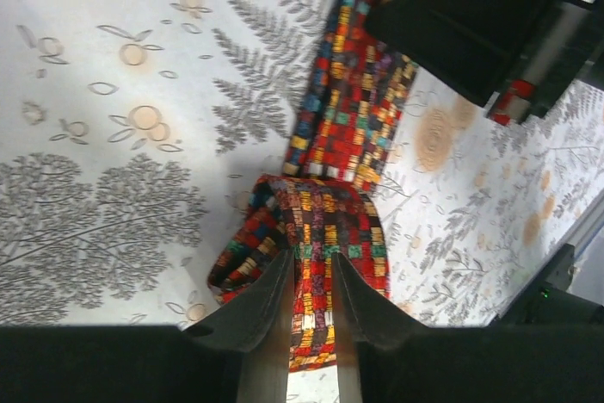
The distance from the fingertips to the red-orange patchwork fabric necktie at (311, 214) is 2.2 centimeters.
